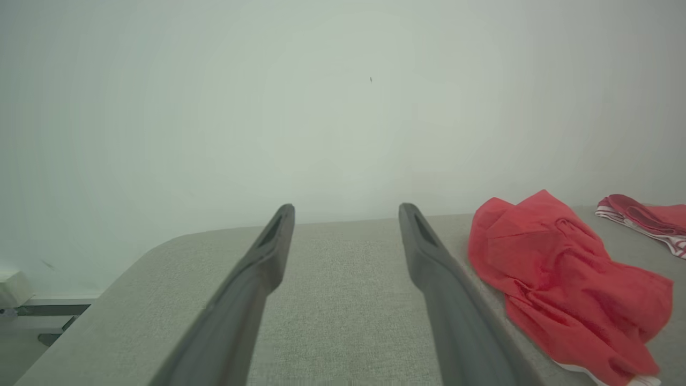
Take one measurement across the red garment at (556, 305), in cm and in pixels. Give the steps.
Physical size ≈ 11.4 cm
Edge pixels: (532, 340), (602, 243)
Size in pixels = sqrt((602 - 532)^2 + (340 - 243)^2) = 120 px
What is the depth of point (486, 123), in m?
0.580
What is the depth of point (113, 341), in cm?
26.5
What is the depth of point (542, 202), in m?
0.274
